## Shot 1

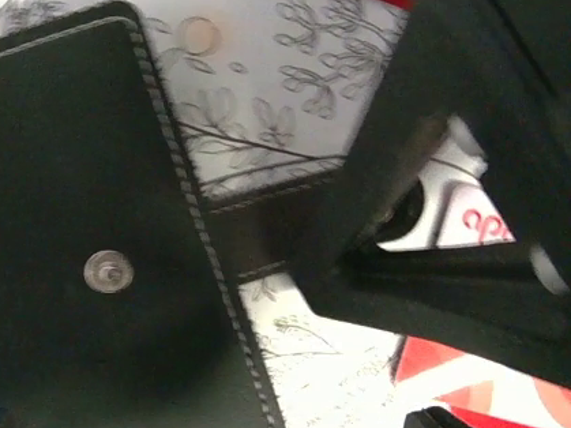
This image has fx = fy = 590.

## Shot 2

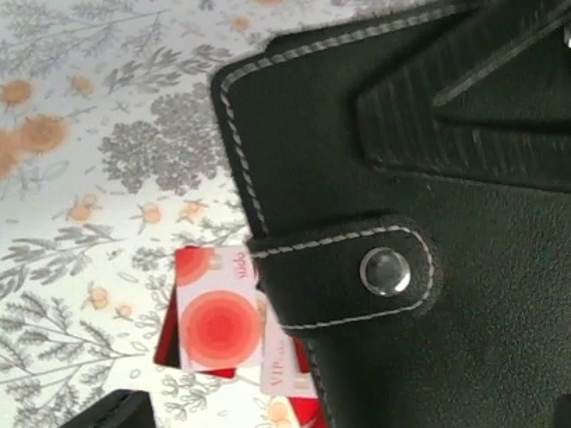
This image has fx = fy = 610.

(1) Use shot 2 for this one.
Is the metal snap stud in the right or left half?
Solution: Right.
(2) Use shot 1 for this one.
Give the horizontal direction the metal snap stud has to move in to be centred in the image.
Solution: Right.
